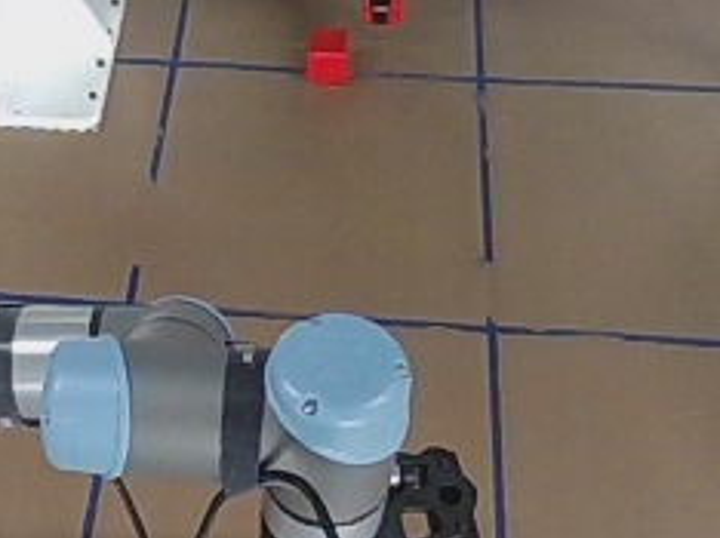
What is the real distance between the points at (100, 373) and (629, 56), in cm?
113.3
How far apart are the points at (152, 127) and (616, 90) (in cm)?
59.4
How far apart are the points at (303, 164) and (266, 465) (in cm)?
83.5
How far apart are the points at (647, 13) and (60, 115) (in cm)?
80.3
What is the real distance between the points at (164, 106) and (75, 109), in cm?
11.2
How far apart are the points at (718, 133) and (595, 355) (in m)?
0.391
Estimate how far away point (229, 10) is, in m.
1.549
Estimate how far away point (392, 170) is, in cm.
137.4
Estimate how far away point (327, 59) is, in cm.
143.0
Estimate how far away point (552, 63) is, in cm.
148.9
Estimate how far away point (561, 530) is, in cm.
110.0
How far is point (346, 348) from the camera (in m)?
0.584
